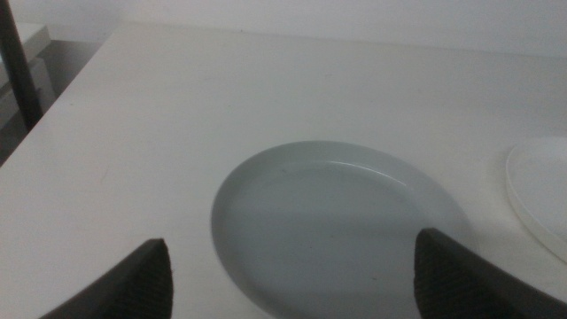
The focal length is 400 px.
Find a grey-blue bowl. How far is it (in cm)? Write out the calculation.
Pixel: (341, 226)
Endpoints: (212, 229), (471, 229)
Apparent span = 471 - 212 = 259 px
Real span ≈ 18.2 cm
Depth = focal length · real span / apparent span = 400 · 18.2 / 259 = 28.1 cm
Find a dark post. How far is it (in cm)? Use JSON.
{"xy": [19, 66], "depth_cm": 37.5}
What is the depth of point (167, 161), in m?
0.343
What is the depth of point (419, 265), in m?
0.115
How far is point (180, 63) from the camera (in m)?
0.497
